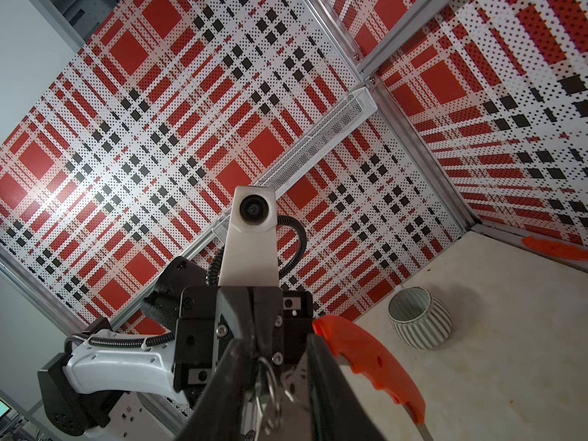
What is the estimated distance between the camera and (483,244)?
0.591 metres

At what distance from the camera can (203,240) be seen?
0.658 meters

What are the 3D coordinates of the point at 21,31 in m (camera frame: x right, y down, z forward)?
(-0.673, -0.437, 0.548)

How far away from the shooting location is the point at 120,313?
2.237 ft

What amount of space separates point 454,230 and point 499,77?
432 millimetres

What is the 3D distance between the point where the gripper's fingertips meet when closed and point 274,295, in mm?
73

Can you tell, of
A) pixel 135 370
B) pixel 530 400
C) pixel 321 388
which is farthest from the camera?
pixel 530 400

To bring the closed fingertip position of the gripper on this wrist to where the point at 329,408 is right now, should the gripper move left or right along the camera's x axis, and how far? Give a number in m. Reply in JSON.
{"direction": "right", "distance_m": 0.017}

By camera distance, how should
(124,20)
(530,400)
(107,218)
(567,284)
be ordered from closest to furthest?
(530,400) < (567,284) < (124,20) < (107,218)

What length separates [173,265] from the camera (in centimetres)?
25.0

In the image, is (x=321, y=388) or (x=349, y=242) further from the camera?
(x=349, y=242)

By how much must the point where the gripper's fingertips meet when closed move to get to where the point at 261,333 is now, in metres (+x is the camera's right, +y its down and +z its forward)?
(-0.008, 0.005, 0.029)

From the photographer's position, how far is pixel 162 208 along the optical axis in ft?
2.132

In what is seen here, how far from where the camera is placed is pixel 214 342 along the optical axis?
15.9 cm

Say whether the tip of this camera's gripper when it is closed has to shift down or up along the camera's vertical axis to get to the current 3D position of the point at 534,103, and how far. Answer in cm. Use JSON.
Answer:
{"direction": "up", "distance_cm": 20.1}

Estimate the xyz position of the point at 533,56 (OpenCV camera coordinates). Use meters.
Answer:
(0.292, -0.189, 0.324)

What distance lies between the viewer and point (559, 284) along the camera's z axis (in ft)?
1.418

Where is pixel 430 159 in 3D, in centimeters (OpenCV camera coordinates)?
(34.0, -14.5, 65.2)

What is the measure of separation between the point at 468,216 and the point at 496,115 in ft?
1.083

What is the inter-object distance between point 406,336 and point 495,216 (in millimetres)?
369

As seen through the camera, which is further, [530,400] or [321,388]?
[530,400]

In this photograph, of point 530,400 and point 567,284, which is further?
point 567,284

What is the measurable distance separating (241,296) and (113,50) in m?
0.718

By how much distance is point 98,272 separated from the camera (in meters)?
0.672

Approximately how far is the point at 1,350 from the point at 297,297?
110.0 cm

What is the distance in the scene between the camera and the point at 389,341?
56.2 cm

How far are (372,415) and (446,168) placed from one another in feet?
1.776
